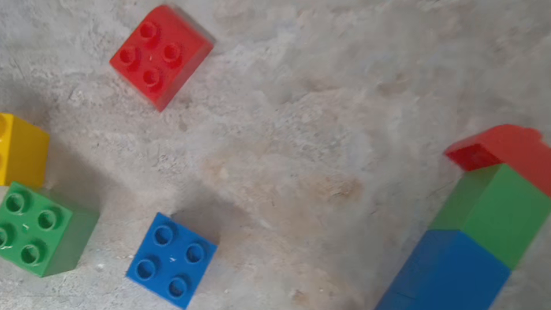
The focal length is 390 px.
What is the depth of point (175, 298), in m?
0.176
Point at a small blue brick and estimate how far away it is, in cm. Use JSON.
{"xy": [174, 256], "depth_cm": 18.0}
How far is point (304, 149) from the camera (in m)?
0.227
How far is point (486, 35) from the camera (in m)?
0.233
